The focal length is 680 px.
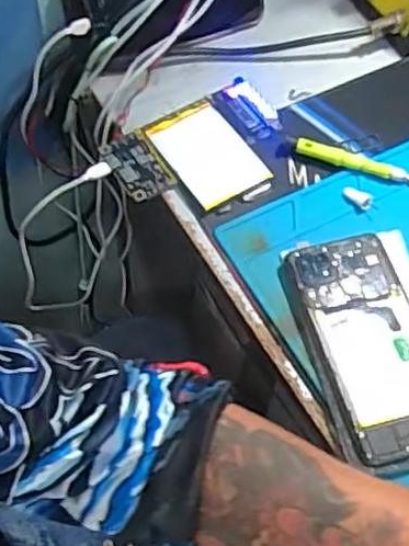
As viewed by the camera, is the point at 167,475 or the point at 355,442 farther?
the point at 355,442

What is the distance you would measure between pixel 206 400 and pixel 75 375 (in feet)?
0.238

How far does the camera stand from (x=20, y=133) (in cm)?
62.7

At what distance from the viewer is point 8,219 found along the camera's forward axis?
0.720 m

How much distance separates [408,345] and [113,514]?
0.223m

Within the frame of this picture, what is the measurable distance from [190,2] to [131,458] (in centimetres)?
35.3

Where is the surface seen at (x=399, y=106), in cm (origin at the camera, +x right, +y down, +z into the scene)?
(16.6, -14.1, 60.0)

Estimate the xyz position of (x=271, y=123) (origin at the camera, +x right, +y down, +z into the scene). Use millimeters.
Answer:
(54, -120, 563)

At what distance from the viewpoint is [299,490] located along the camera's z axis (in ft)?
1.130

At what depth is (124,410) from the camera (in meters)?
0.356

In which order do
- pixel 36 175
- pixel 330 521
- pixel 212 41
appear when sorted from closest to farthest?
pixel 330 521 → pixel 212 41 → pixel 36 175

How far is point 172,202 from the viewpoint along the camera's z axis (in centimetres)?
53.1

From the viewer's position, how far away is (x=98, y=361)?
14.43 inches

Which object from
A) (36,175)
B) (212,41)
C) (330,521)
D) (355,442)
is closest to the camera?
(330,521)

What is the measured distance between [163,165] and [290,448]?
0.264 metres

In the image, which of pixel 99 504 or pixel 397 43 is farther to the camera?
pixel 397 43

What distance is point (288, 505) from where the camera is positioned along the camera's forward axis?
34.1 centimetres

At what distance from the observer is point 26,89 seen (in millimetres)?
603

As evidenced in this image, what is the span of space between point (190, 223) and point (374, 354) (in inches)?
6.65

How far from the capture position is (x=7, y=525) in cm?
52.6

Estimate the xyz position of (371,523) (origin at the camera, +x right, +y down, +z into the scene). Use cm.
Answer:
(8.2, 12.4, 33.4)

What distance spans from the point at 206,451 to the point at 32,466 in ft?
0.292

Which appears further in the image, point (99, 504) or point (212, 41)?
point (212, 41)
